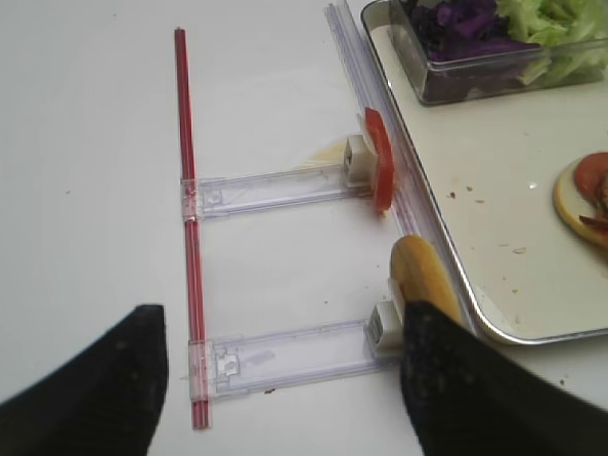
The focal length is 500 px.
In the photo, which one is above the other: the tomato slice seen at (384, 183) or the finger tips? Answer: The tomato slice seen at (384, 183).
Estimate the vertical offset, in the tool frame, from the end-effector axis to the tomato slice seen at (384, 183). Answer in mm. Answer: Down by 34 mm.
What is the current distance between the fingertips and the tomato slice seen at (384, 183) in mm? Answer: 252 mm.
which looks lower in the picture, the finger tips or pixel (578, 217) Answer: The finger tips.
